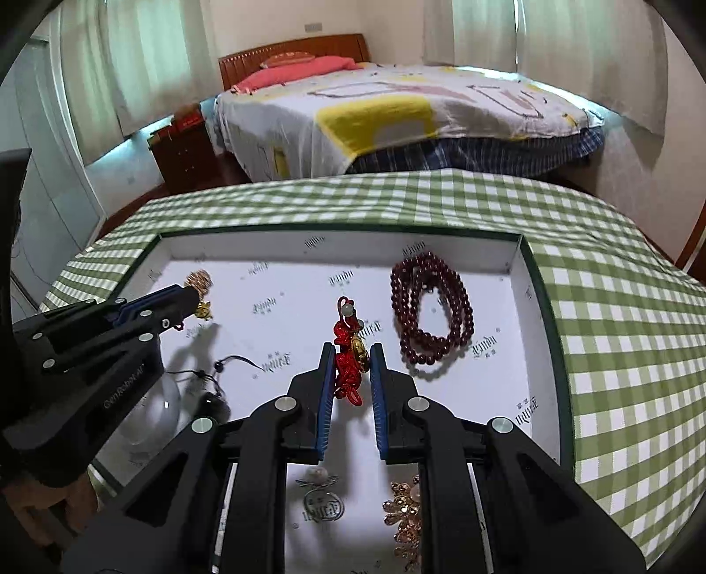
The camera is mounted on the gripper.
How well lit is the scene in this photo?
The scene is fairly bright, with soft indoor light and daylight showing around the curtains.
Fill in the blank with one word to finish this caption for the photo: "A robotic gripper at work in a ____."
Bedroom
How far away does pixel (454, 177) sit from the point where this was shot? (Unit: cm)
~30.9 centimeters
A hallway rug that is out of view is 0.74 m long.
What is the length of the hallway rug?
0.74 m
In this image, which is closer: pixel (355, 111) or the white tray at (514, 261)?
the white tray at (514, 261)
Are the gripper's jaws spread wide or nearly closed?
Nearly closed, around a small item
